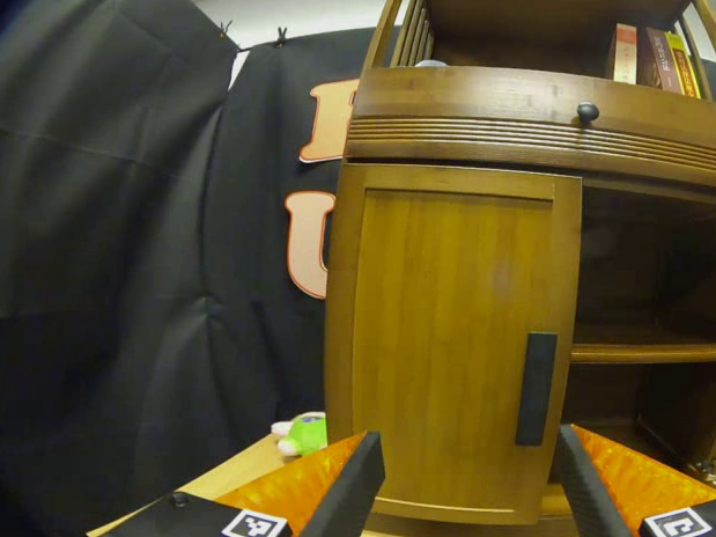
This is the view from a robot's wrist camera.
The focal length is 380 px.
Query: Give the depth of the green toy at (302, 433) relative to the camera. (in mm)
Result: 721 mm
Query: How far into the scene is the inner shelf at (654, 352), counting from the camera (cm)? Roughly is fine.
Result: 35 cm
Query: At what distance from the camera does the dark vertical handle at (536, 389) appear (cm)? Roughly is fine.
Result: 34 cm
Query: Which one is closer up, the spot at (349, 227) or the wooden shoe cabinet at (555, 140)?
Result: The wooden shoe cabinet at (555, 140)
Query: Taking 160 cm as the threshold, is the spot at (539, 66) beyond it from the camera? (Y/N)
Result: N
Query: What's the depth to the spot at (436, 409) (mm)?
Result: 421 mm
